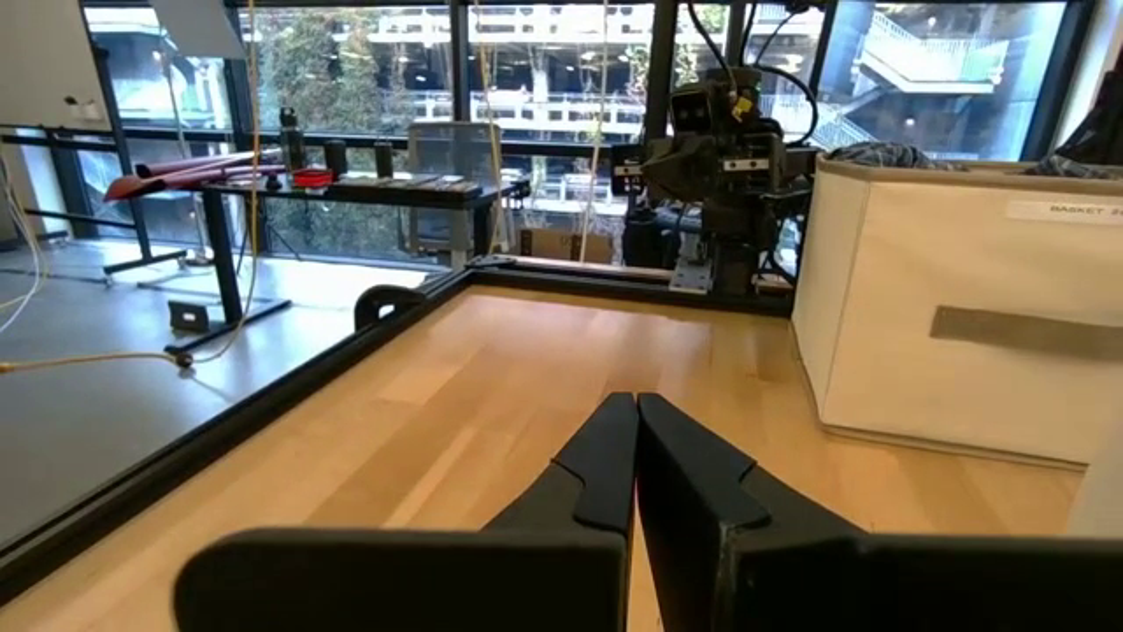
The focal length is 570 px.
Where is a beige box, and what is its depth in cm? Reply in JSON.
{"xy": [957, 318], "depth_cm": 41.6}
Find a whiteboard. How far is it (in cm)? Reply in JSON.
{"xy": [48, 71], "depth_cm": 357.8}
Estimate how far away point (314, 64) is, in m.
3.717
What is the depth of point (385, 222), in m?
3.978
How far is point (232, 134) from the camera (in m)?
3.870
